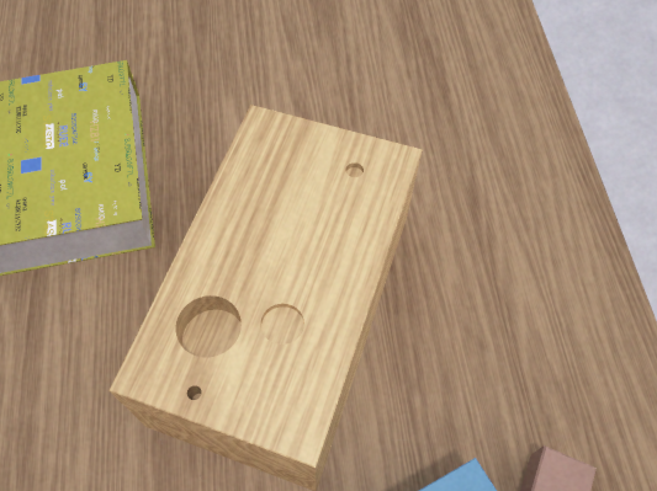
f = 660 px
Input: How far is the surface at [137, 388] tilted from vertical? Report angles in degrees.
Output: 90 degrees
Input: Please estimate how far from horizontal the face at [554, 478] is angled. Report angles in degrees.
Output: 0 degrees
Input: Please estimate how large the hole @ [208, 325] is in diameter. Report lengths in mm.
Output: 31 millimetres
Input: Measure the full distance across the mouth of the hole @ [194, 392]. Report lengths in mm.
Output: 7 millimetres
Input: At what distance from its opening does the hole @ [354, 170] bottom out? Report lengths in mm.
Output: 4 millimetres
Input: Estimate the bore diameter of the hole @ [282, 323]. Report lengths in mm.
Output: 20 millimetres
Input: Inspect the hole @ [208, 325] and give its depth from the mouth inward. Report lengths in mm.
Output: 17 millimetres
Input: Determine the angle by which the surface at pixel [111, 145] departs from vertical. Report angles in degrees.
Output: 90 degrees
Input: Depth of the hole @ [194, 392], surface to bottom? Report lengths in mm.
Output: 13 millimetres
